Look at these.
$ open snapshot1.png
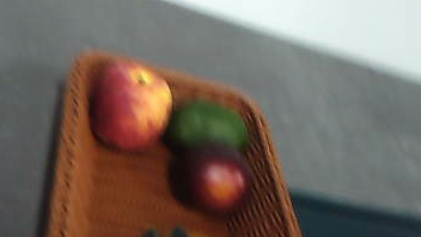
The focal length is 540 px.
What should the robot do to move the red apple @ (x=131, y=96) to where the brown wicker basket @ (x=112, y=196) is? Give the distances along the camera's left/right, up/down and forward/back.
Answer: 1.4 centimeters left, 8.3 centimeters down and 0.5 centimeters back
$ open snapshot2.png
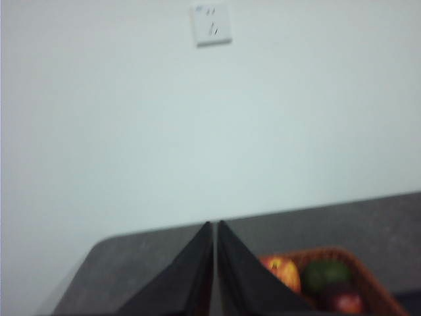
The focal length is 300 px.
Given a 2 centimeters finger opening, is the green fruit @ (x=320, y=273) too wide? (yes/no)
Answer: yes
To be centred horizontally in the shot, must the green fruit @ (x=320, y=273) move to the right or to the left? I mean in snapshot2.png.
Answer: left
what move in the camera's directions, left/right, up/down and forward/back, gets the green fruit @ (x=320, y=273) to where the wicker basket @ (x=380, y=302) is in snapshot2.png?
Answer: 6.1 centimeters right, 1.7 centimeters down and 6.0 centimeters back
